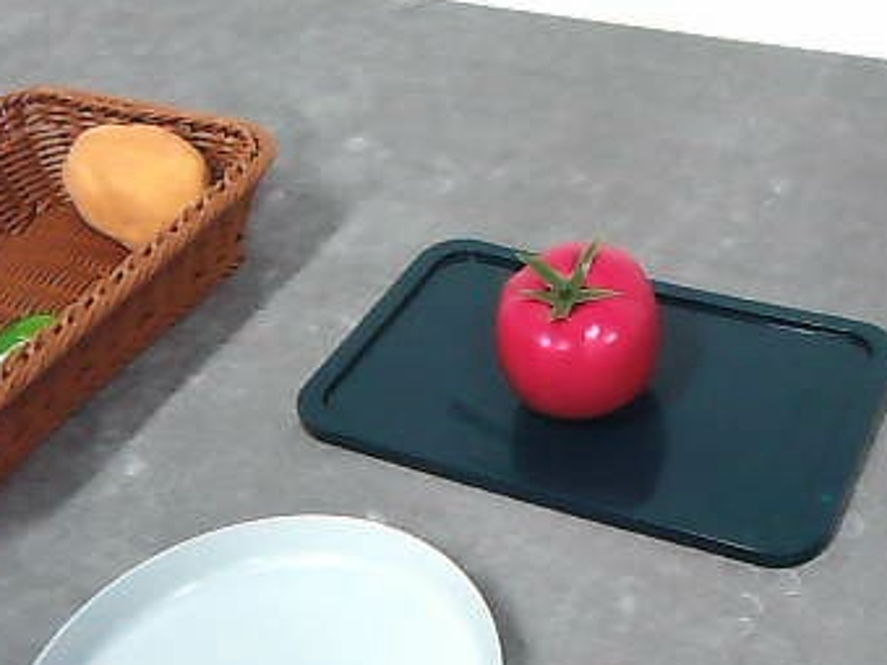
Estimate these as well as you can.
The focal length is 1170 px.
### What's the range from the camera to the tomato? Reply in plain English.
The depth is 0.513 meters.

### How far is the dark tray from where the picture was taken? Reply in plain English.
Estimated at 0.533 meters.

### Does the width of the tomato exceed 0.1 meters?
no

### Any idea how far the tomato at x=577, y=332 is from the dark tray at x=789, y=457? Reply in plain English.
I get 0.111 meters.

